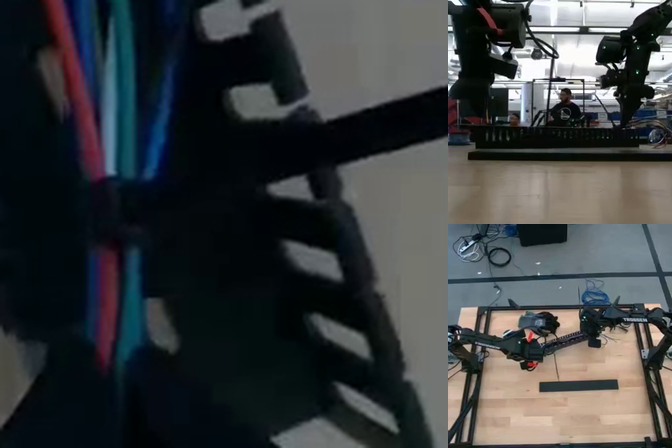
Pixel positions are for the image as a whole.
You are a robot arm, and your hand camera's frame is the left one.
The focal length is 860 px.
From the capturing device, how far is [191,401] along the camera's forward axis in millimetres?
86

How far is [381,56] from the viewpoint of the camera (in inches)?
6.95

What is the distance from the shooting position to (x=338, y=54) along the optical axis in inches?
6.81

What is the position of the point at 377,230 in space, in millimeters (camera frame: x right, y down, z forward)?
(29, 1, 182)

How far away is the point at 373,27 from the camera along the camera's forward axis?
17.5 cm

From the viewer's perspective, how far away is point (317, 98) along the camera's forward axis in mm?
172

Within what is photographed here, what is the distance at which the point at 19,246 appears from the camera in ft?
0.474

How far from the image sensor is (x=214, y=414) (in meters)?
0.084

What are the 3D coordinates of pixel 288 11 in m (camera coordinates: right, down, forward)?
(0.011, -0.040, 0.168)

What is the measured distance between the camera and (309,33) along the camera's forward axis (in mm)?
170
